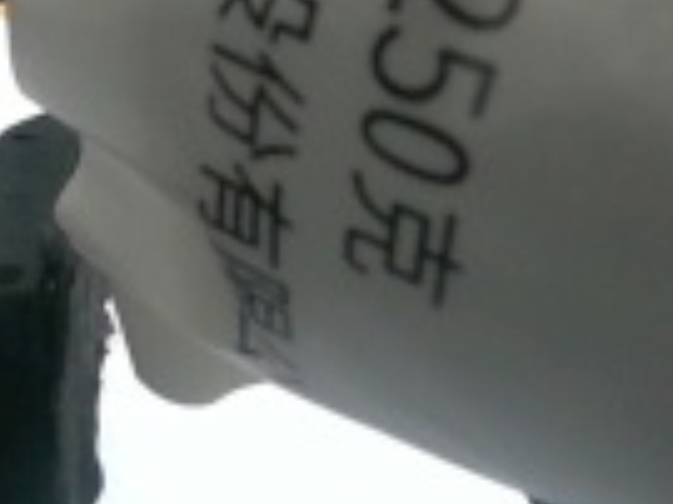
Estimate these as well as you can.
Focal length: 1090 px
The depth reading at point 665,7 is 6 cm.
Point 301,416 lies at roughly 29 cm from the camera.
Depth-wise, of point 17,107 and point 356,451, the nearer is point 356,451.
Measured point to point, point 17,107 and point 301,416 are 21 cm apart.
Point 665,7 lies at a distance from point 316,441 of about 23 cm.
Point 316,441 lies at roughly 28 cm from the camera.
